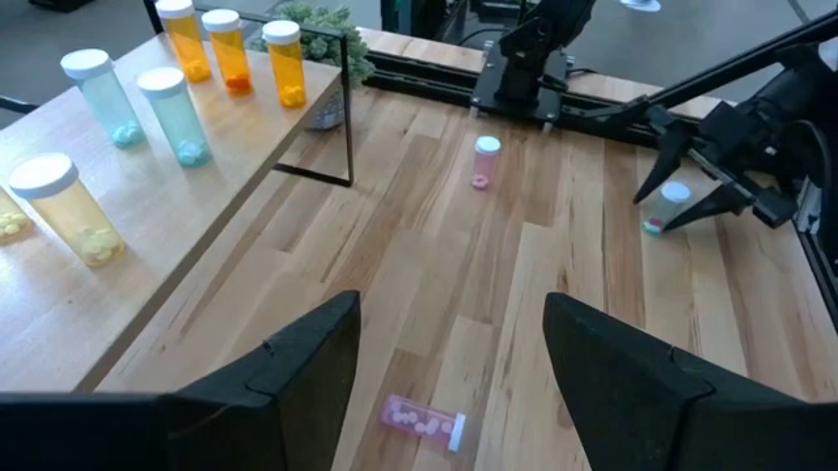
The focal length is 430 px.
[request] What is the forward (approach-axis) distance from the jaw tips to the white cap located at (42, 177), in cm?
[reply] About 10 centimeters along the axis.
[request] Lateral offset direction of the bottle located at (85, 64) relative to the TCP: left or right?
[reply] That's left.
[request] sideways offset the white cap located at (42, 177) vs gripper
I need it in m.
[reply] That's 0.19 meters left.
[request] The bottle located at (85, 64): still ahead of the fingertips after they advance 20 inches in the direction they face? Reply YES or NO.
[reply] NO
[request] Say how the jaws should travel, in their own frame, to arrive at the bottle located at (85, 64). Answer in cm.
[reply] It's 22 centimeters left, 7 centimeters up and 19 centimeters forward in the gripper's frame.
